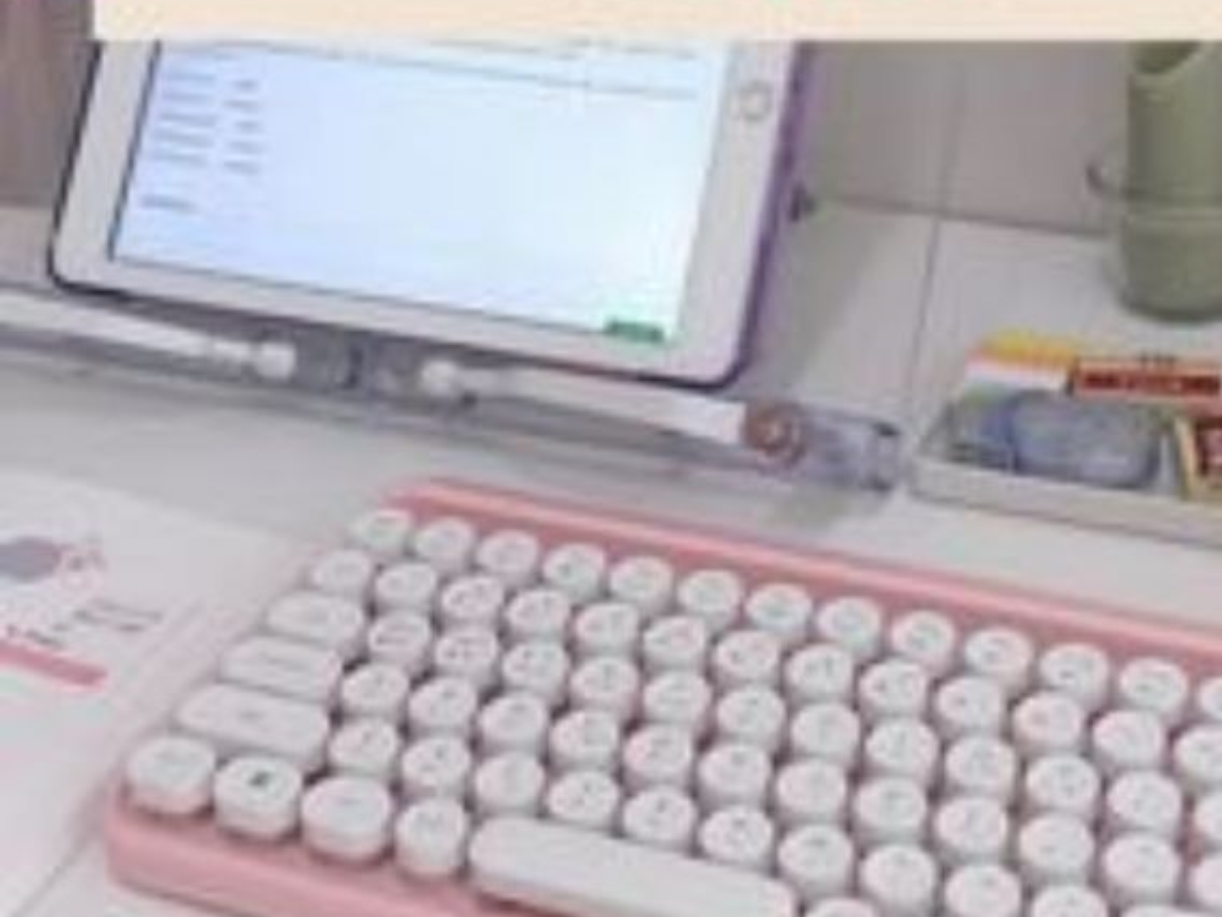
The depth at the rectangular tray is 114 centimeters.
In camera coordinates, the keyboard spacebar has a depth of 98 centimeters.
From where the picture was taken, the tablet is about 121 centimeters away.
The real-world distance between the tablet seen at (444, 190) and the rectangular tray seen at (1177, 519) is approximately 24 centimeters.
